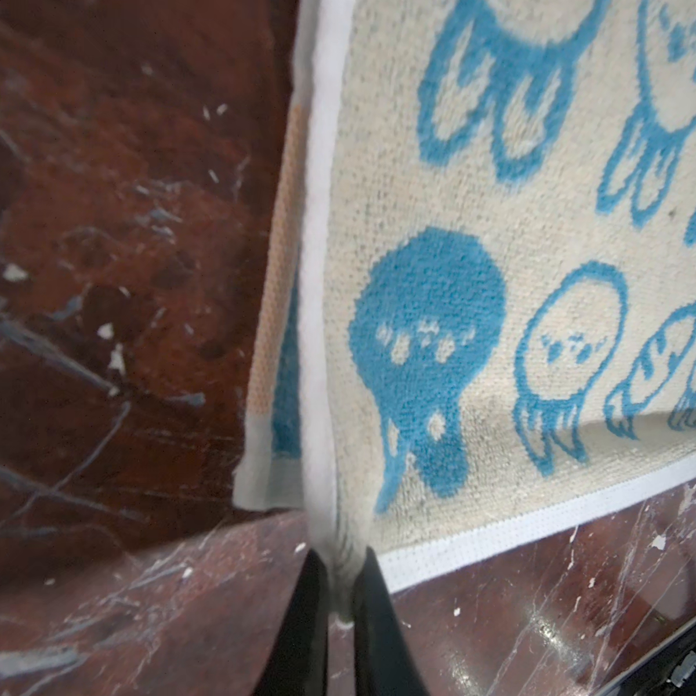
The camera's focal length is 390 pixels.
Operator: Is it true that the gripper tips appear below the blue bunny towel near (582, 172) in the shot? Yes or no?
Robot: yes
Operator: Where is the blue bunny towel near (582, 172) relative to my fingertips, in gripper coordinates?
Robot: right: 0.062 m, then up: 0.080 m, then forward: 0.045 m
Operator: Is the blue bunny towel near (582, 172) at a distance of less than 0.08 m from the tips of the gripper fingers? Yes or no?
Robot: no
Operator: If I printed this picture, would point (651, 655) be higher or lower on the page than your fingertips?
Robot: lower
